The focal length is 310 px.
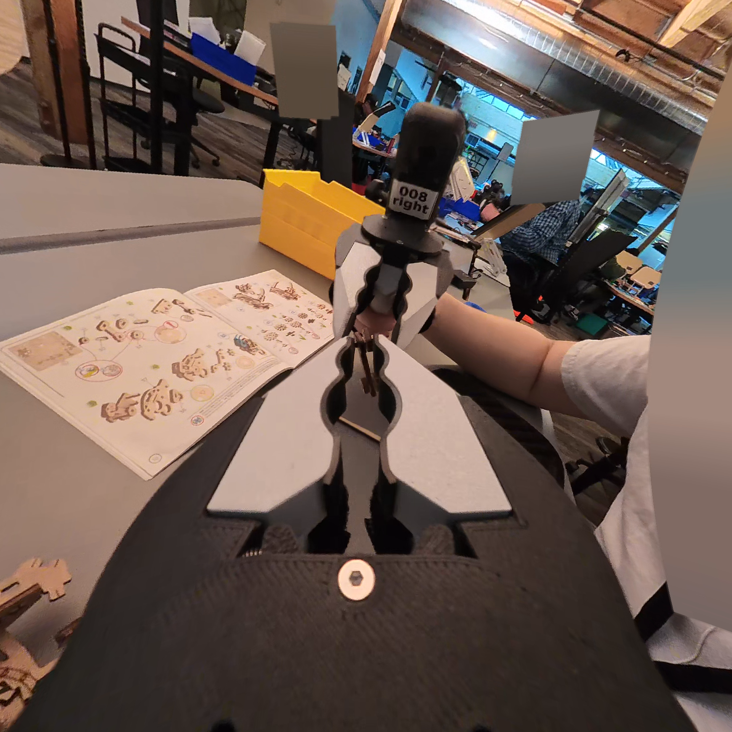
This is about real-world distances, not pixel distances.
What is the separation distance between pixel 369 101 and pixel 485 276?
199.00 inches

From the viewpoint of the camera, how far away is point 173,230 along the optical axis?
1.351 feet

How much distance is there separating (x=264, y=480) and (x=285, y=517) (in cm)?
1.0

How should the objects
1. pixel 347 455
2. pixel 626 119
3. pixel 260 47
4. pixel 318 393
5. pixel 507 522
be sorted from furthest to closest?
pixel 626 119 > pixel 260 47 > pixel 347 455 > pixel 318 393 > pixel 507 522

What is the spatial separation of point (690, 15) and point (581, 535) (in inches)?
228.52

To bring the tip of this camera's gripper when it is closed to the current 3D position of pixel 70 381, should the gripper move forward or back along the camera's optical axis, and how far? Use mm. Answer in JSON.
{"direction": "forward", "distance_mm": 48}

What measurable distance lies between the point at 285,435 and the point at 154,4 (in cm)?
208.5

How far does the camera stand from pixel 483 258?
5.000 ft

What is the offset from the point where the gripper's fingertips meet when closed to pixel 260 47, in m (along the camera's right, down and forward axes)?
(-0.605, -1.810, 1.606)

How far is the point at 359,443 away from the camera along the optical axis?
0.268 meters

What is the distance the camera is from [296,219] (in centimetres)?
45.6

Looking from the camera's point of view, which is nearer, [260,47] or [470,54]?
[260,47]

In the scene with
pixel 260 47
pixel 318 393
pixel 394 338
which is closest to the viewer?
pixel 318 393

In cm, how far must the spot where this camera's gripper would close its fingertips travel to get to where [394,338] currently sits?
4.3

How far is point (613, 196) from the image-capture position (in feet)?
4.565

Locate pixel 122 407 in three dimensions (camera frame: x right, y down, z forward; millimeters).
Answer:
(-161, 27, 202)

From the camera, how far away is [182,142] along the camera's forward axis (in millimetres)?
1973

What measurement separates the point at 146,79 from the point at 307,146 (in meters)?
2.461

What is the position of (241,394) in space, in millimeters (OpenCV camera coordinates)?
(-97, 22, 240)

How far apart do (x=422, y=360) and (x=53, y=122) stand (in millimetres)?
3148

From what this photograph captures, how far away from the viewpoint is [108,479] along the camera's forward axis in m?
0.172

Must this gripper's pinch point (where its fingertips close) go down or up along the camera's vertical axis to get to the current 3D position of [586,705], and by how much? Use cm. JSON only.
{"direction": "down", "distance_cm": 5.7}

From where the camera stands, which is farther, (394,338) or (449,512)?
(394,338)

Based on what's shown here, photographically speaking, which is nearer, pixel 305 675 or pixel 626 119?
pixel 305 675

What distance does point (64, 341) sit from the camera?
0.712 feet

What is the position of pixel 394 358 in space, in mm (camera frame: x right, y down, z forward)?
(11, -3, 114)

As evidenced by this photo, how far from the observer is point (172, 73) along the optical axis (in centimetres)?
175.2
